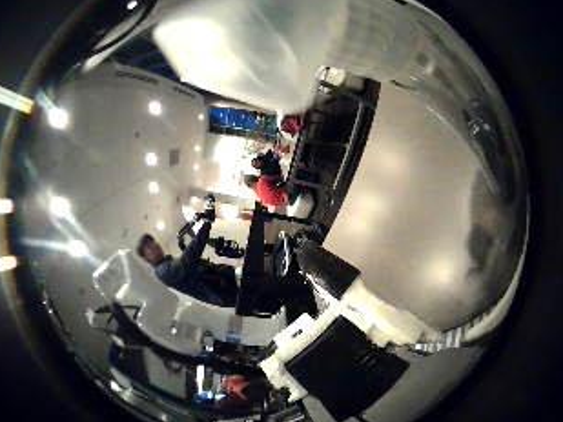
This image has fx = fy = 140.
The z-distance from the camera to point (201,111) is 4.21 m.
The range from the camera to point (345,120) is 1.37 m.
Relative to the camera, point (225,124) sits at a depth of 5.17 m.
